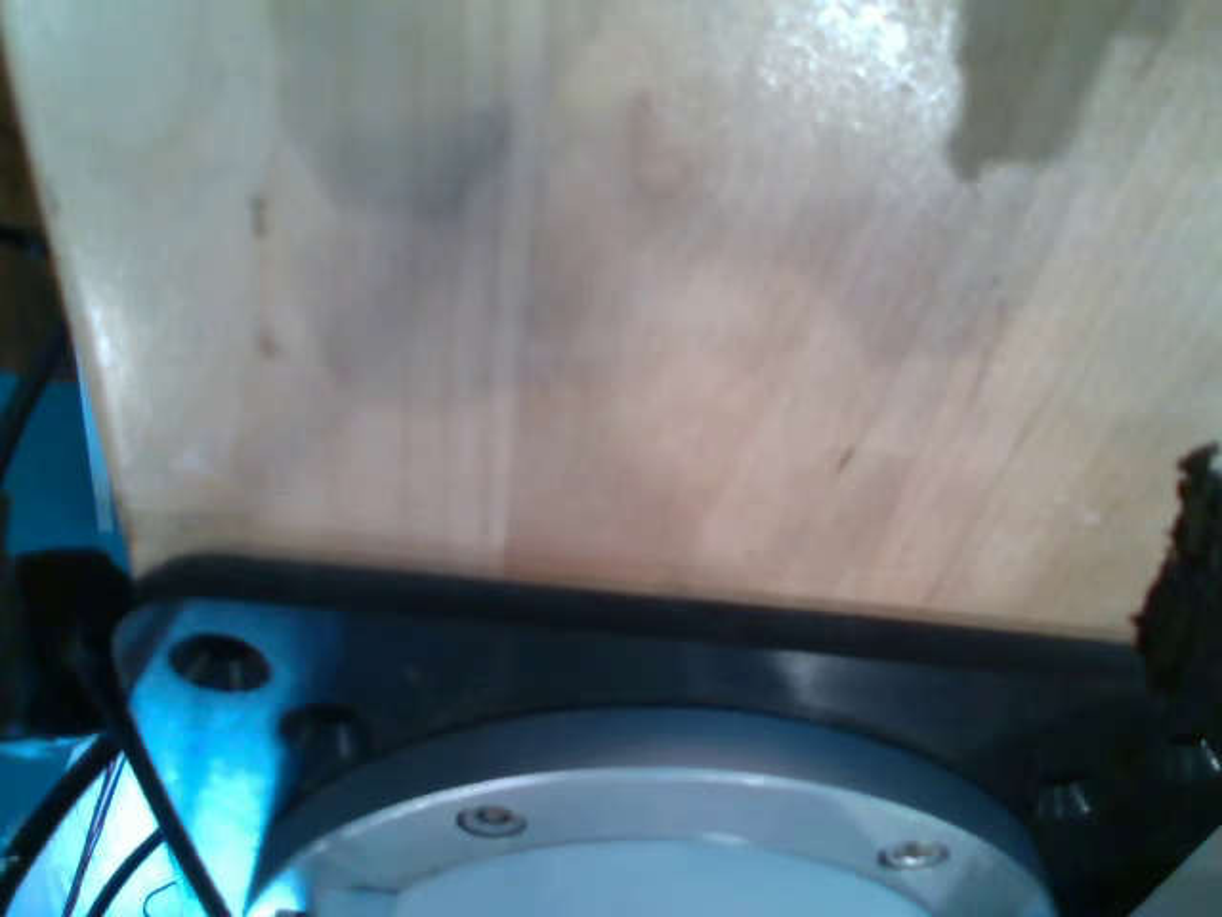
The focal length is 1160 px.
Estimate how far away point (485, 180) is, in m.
0.098
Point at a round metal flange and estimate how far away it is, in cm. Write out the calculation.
Position in the image: (652, 822)
Edges: (296, 812), (1007, 812)
Apparent size = 1007 - 296 = 711 px
True size ≈ 9.1 cm
Distance from the camera = focal length * true size / apparent size = 1160 * 9.1 / 711 = 14.8 cm
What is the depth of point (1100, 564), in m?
0.131
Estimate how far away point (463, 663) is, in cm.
13.6
